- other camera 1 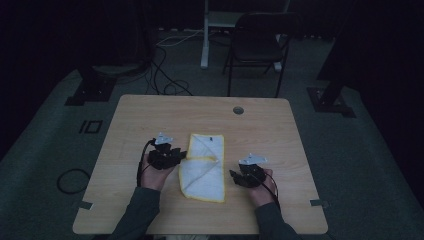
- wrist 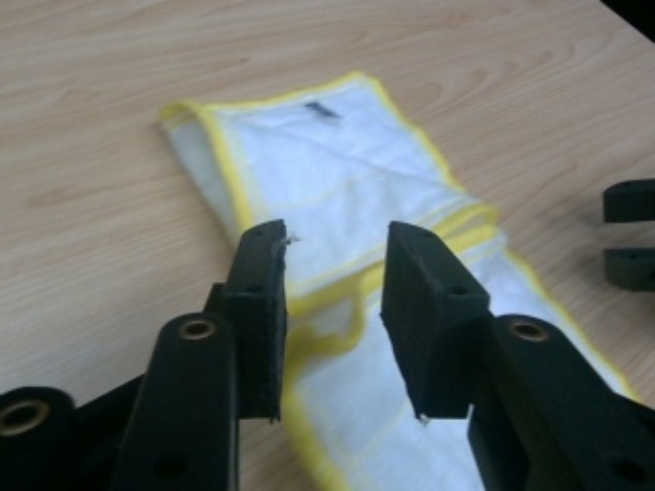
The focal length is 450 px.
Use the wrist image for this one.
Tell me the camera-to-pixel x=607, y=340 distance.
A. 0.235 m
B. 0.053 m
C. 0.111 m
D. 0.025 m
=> A.
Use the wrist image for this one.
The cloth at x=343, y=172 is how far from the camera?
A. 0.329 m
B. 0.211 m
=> B.
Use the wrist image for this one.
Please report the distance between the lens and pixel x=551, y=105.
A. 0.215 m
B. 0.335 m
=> B.
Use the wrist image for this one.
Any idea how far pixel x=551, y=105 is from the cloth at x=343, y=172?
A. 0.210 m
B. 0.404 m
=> A.
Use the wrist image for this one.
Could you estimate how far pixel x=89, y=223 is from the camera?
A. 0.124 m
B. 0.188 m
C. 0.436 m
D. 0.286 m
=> B.
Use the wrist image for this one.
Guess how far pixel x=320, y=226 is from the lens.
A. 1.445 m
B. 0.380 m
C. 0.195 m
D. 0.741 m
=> C.
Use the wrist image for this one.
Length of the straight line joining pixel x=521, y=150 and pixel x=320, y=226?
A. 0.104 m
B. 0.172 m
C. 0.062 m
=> B.
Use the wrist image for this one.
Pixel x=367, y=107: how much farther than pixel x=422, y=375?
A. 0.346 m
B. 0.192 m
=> B.
